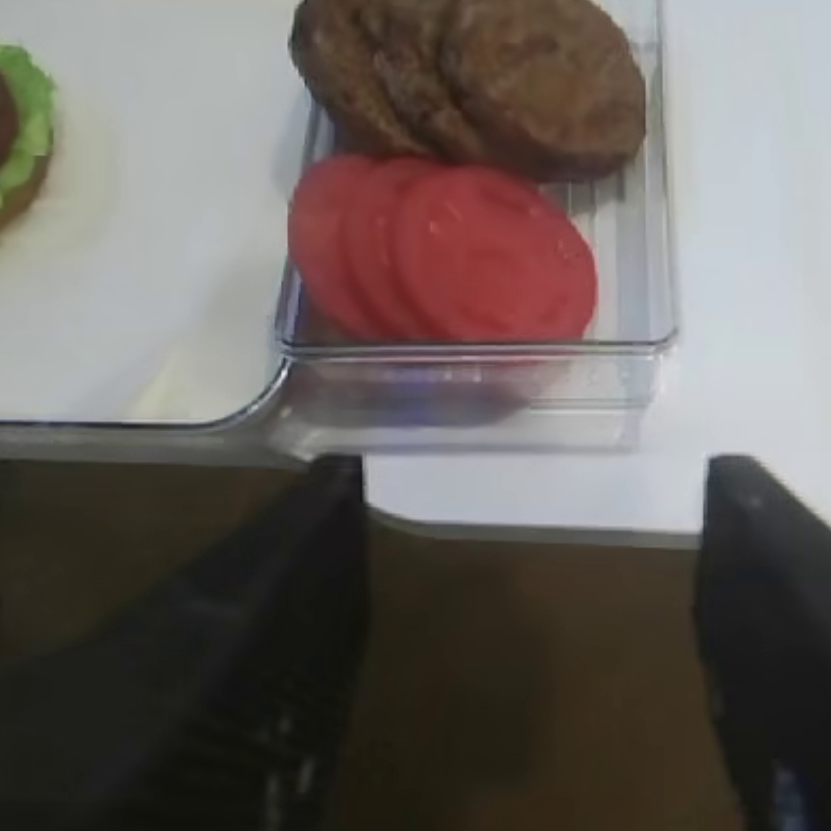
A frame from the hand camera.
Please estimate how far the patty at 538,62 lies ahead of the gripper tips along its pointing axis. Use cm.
Looks like 30.6 cm.
